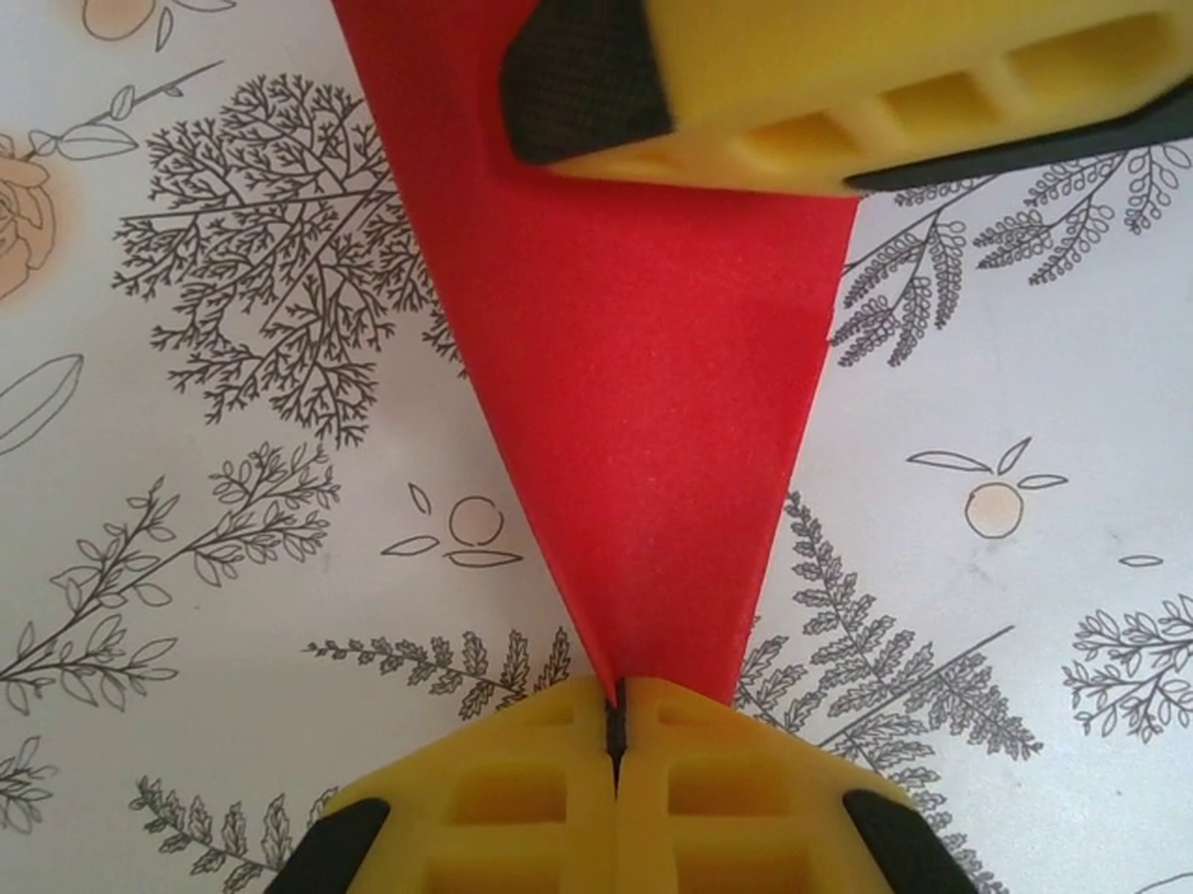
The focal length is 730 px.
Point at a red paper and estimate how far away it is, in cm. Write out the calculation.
Pixel: (640, 326)
Edge pixels: (471, 374), (848, 232)
Apparent size = √((848 - 471)² + (374 - 232)²) = 403 px
Actual size ≈ 5.8 cm
Distance = focal length · actual size / apparent size = 730 · 5.8 / 403 = 10.5 cm
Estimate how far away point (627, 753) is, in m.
0.07
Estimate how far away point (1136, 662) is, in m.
0.10
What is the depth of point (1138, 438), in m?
0.10
